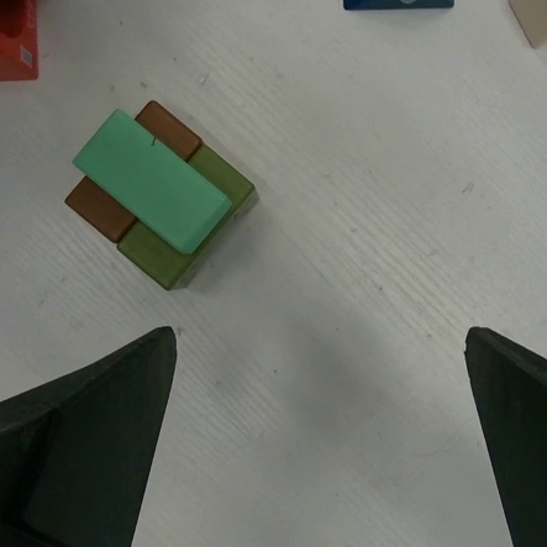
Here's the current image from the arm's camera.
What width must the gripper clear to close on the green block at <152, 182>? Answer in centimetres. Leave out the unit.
3.0
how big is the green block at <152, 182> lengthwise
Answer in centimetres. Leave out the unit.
6.1
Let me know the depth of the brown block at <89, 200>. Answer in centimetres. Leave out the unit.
20.7
